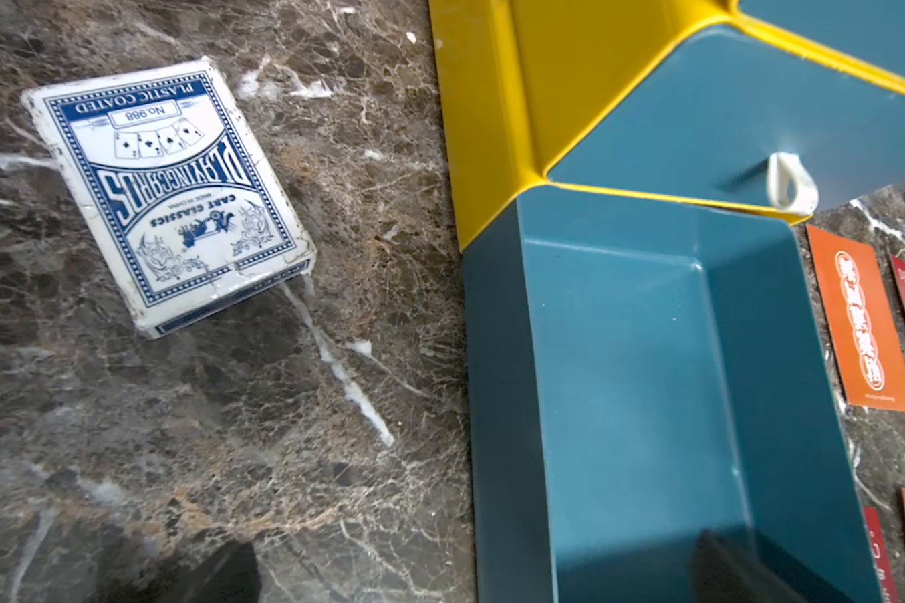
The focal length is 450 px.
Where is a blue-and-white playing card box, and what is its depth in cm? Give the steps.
Pixel: (166, 191)
Opposite edges: (119, 74), (234, 302)
Span in the image = sqrt((234 - 119)**2 + (302 - 74)**2) = 255 px
True span ~ 9.3 cm
Distance from the camera = focal length * true span / span in the image = 450 * 9.3 / 255 = 16.4 cm
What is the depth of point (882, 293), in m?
0.41
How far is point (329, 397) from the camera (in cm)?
19.1
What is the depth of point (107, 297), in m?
0.17
